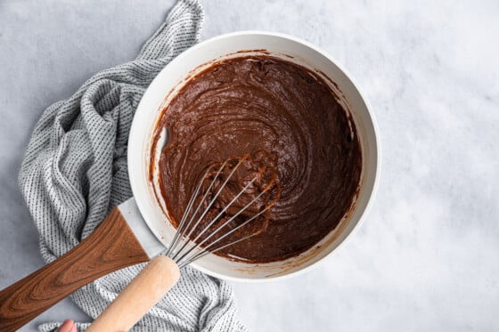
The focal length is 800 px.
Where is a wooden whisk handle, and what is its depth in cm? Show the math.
Location: (138, 296)
Edge pixels: (86, 331), (175, 263)
Span in the image = √((175 - 86)² + (331 - 263)²) = 112 px
Actual span ≈ 8.3 cm
Depth = focal length · actual span / span in the image = 800 · 8.3 / 112 = 59.3 cm
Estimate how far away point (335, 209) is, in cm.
71.8
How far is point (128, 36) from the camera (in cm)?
77.1
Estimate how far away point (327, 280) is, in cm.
77.0
